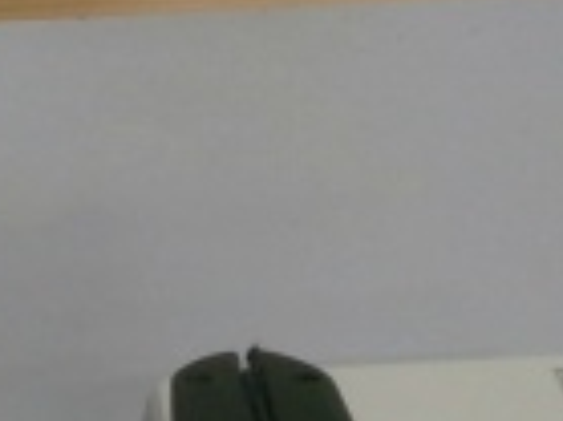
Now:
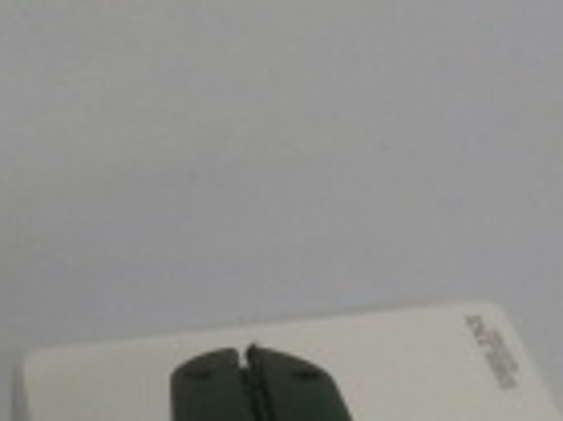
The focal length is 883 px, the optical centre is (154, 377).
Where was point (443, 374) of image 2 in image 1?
[532, 419]
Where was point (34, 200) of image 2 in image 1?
[150, 238]
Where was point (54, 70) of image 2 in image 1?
[167, 120]
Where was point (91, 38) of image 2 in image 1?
[200, 91]
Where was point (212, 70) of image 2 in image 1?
[311, 126]
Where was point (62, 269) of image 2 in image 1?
[176, 303]
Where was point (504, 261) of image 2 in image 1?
out of view
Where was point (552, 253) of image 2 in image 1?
out of view
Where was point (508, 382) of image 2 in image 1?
out of view
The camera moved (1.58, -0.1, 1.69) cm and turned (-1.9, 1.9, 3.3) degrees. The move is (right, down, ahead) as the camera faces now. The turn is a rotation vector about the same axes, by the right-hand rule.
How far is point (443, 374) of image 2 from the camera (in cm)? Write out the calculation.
Same point in image 1: (532, 419)
Lens distortion: small
Corrected for the turn = (532, 419) rotated by (1.9, -1.9, -3.3) degrees = (499, 369)
Disparity in x = 499 − 443 = 56 px
Pixels from centre = 499 − 154 = 345 px
Depth = (focal length × move right − pixels from centre × move ahead) / disparity = (883 × 1.58 − 345 × 1.69) / 56 = (1395.14 − 583.05) / 56 = 812.09 / 56 = 14.5 cm
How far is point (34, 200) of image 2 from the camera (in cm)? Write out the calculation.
Same point in image 1: (150, 238)
Lens distortion: small
Corrected for the turn = (150, 238) rotated by (1.9, -1.9, -3.3) degrees = (112, 209)
Disparity in x = 112 − 34 = 78 px
Pixels from centre = 112 − 154 = -42 px
Depth = (focal length × move right − pixels from centre × move ahead) / disparity = (883 × 1.58 − (-42) × 1.69) / 78 = (1395.14 − (-70.98)) / 78 = 1466.12 / 78 = 18.8 cm
